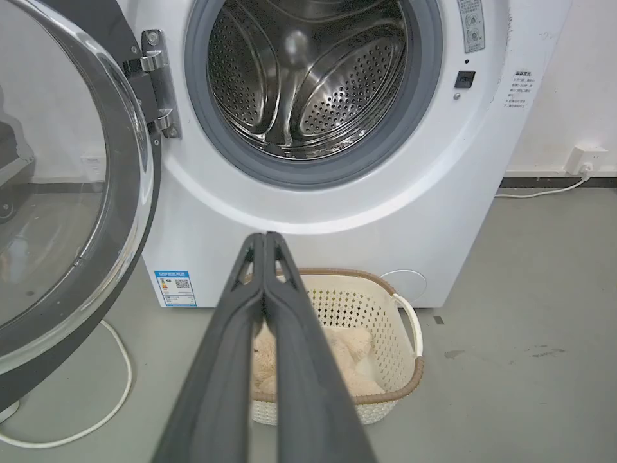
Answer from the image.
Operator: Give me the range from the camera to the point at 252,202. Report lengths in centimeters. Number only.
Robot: 52.6
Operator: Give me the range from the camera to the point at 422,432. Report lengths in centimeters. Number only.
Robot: 53.5
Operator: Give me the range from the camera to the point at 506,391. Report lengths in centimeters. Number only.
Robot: 60.0
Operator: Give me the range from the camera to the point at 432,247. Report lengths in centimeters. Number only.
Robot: 58.9
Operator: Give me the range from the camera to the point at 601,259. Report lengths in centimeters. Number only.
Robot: 89.3
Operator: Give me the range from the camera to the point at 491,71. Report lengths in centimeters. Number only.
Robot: 42.5
